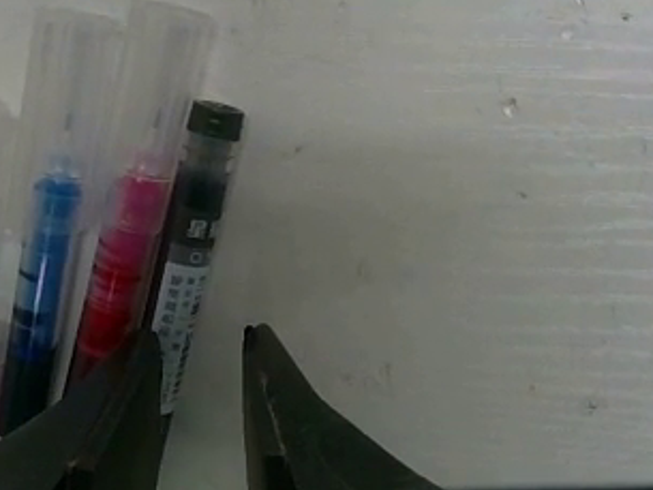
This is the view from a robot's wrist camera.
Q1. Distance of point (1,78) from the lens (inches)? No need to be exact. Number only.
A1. 6

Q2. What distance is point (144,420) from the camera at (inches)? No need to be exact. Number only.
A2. 5

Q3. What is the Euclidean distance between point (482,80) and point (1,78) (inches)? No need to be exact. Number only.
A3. 3

